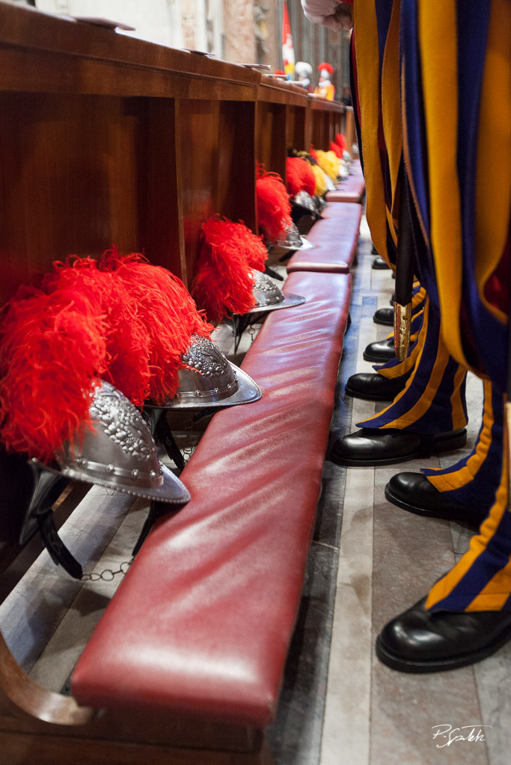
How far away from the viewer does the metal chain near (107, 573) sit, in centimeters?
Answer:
188 centimeters
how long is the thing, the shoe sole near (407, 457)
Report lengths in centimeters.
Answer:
30 centimeters
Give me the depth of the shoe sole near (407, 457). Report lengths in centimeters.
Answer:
222 centimeters
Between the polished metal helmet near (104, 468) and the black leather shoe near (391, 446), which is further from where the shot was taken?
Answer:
The black leather shoe
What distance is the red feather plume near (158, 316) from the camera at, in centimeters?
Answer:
187 centimeters
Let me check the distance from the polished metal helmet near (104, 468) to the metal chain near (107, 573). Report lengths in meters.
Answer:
0.36 meters
